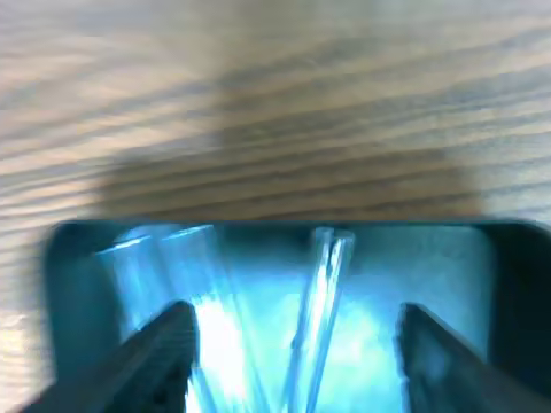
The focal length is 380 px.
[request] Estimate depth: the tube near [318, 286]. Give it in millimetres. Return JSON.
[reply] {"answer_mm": 165}
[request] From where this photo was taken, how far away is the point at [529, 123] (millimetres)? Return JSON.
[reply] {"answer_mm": 146}
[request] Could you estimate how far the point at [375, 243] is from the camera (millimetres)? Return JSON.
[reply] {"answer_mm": 159}
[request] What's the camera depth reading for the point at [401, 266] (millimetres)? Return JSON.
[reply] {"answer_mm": 159}
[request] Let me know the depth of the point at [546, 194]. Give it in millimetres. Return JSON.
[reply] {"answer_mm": 147}
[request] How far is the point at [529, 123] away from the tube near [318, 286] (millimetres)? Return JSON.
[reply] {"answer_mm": 110}
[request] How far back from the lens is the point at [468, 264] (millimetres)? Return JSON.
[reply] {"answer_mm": 154}
